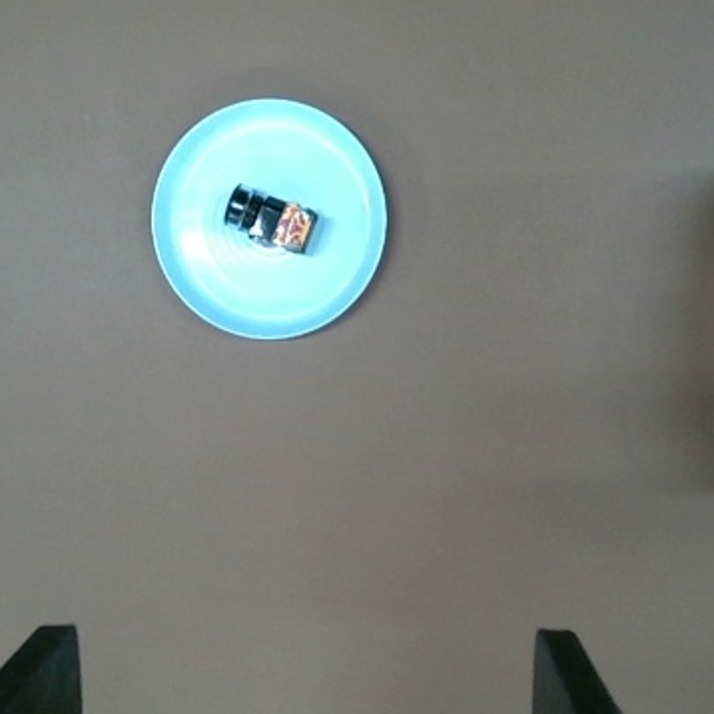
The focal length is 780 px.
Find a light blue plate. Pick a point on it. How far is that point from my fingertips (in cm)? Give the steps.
Where the fingertips would meet: at (306, 671), depth ≈ 16.4 cm
Light blue plate: at (276, 146), depth ≈ 61.0 cm
Ahead = object depth - fingertip depth = 61.0 - 16.4 = 44.6 cm
Right of the fingertips ≈ -5.2 cm
Down from the fingertips ≈ -24.6 cm
Distance = √(ahead² + right² + down²) = √(44.6² + (-5.2)² + (-24.6)²) = 51.2 cm
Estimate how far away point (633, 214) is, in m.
0.60
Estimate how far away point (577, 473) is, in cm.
63.0
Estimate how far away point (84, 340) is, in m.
0.64
